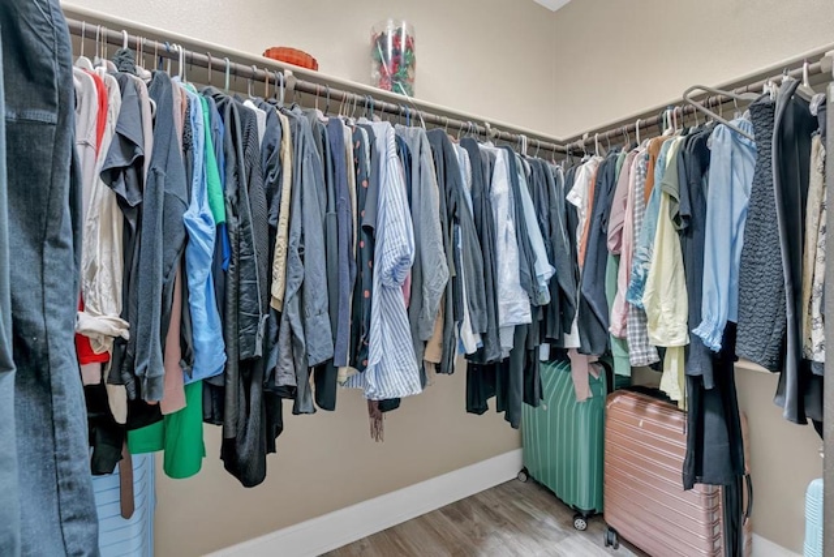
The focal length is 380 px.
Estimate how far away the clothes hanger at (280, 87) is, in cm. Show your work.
Edges: (280, 71), (281, 107)
True size ≈ 11.3 cm
Size in the image = √((281 - 280)² + (107 - 71)²) = 36 px
Depth = focal length × true size / size in the image = 380 × 11.3 / 36 = 119.3 cm
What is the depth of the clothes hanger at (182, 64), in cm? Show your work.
Edges: (181, 46), (182, 82)
True size ≈ 10.2 cm
Size in the image = √((182 - 181)² + (82 - 46)²) = 36 px
Depth = focal length × true size / size in the image = 380 × 10.2 / 36 = 107.7 cm
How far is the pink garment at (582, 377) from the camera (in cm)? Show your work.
Edges: (574, 348), (583, 402)
True size ≈ 21.9 cm
Size in the image = √((583 - 574)² + (402 - 348)²) = 55 px
Depth = focal length × true size / size in the image = 380 × 21.9 / 55 = 151.3 cm
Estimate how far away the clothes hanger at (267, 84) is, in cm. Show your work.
Edges: (267, 69), (266, 100)
True size ≈ 9.9 cm
Size in the image = √((267 - 266)² + (100 - 69)²) = 31 px
Depth = focal length × true size / size in the image = 380 × 9.9 / 31 = 121.4 cm
